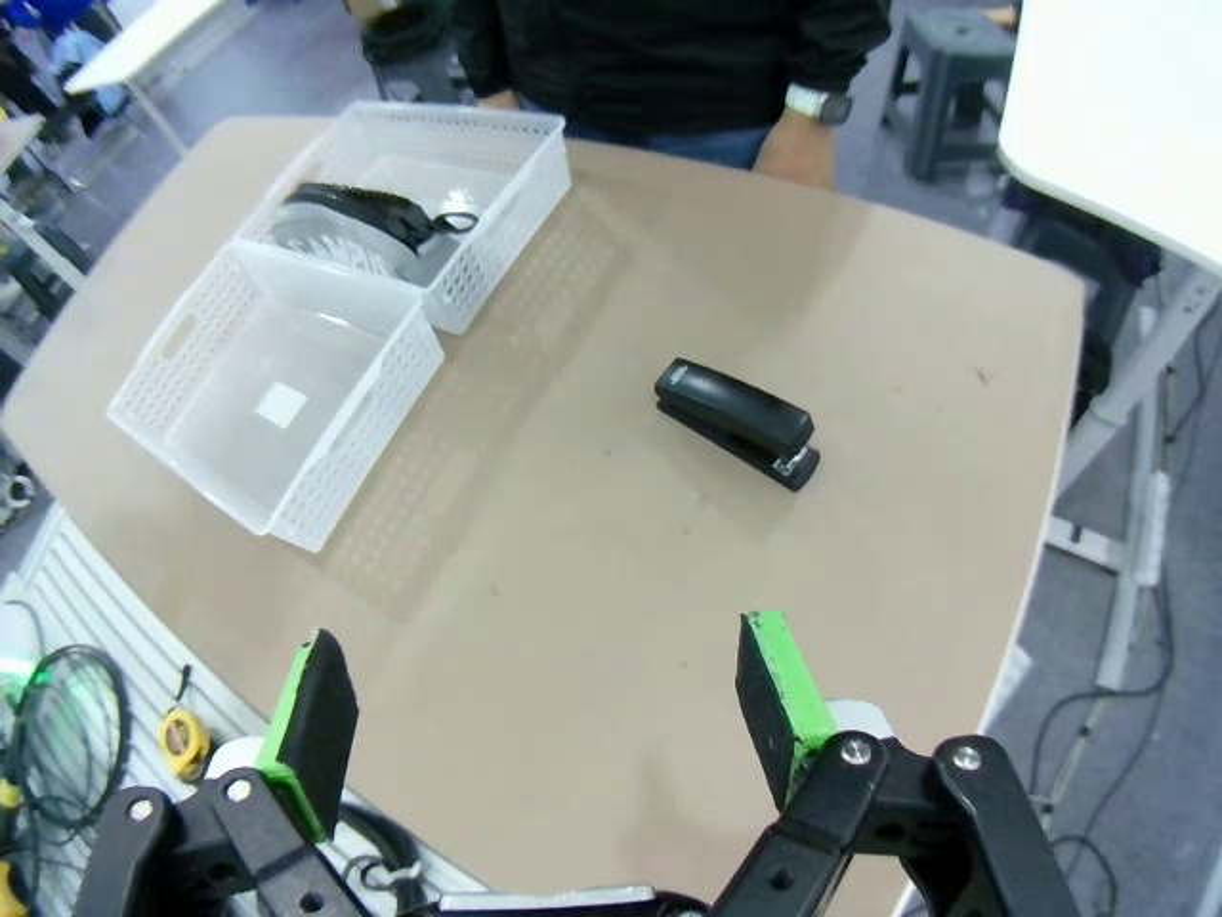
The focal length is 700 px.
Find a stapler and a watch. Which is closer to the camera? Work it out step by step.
Stapler: pixel (737, 423), depth ~ 42.7 cm
Watch: pixel (810, 111), depth ~ 57.9 cm
Comparison: 42.7 < 57.9
Closer: stapler
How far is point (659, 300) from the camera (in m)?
0.538
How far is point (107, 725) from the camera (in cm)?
63.3
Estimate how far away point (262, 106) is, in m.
2.619
